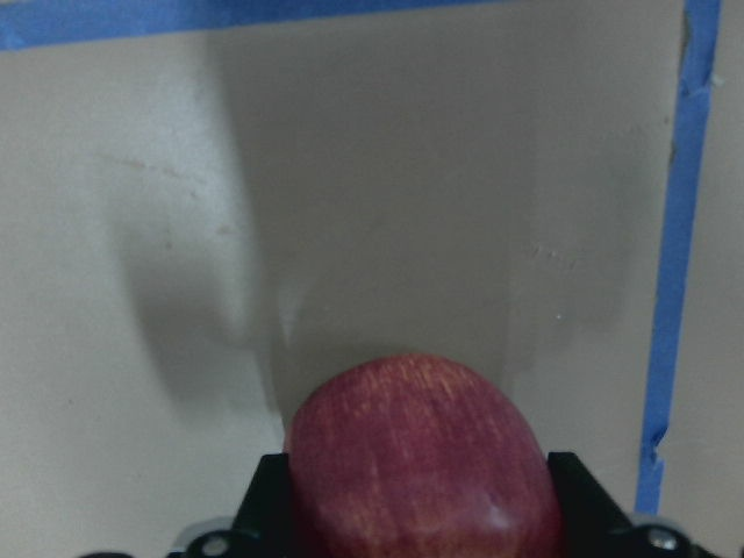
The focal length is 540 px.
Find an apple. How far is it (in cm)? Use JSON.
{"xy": [416, 462], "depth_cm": 12.0}
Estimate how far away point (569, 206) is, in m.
0.16
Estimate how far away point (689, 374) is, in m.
0.19
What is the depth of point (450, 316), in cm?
16.5
